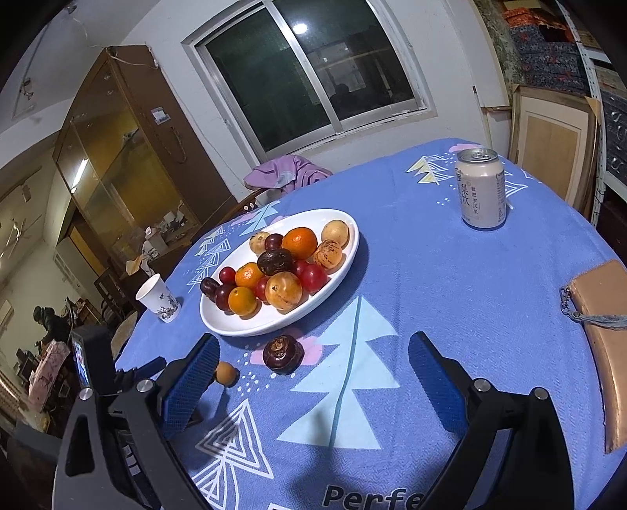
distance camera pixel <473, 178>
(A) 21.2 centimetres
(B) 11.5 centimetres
A
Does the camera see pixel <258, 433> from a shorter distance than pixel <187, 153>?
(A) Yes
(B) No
A
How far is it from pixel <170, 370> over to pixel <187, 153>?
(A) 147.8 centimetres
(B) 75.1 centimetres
A
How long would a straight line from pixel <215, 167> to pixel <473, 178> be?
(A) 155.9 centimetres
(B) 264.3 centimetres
A
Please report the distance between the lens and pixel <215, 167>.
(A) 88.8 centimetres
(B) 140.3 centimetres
B
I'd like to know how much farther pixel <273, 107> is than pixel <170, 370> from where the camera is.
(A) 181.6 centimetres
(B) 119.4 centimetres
B
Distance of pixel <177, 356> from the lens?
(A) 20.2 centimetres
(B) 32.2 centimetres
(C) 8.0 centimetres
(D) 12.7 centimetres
B
